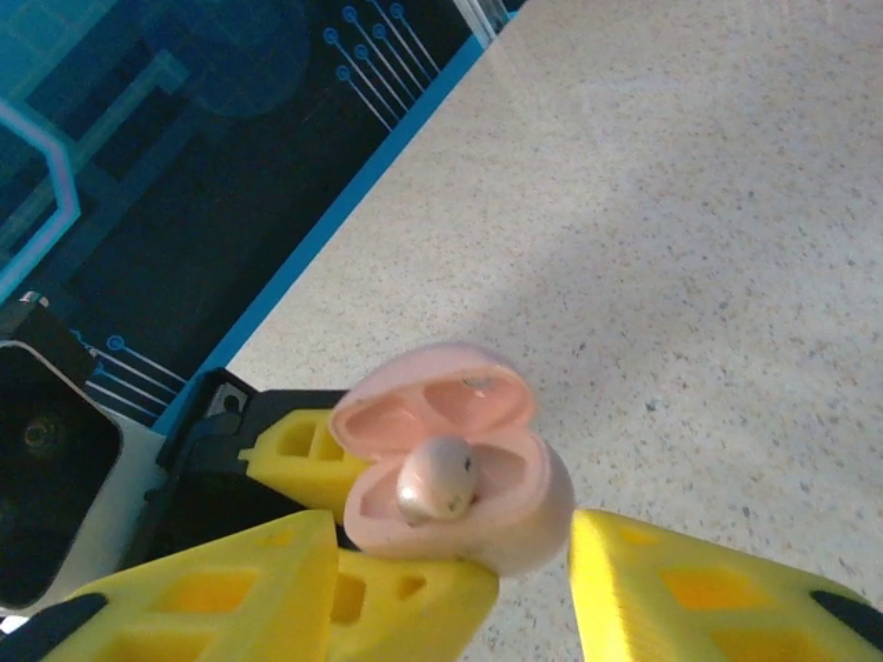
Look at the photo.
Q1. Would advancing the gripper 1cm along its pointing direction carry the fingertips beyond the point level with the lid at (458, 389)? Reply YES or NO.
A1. NO

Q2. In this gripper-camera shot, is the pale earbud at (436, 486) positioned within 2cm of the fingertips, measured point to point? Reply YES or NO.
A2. YES

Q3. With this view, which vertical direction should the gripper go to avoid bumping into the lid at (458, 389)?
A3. Down

